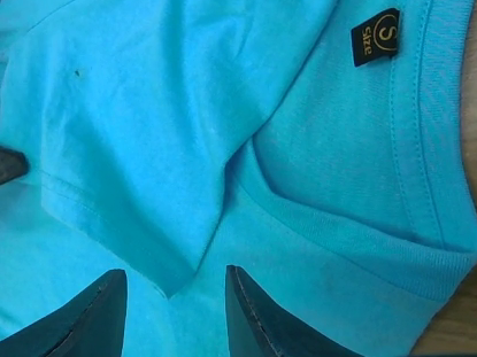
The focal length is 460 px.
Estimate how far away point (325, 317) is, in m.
0.19
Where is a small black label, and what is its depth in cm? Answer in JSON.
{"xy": [376, 36], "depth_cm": 16.1}
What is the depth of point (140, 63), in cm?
22.2
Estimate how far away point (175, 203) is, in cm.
22.4
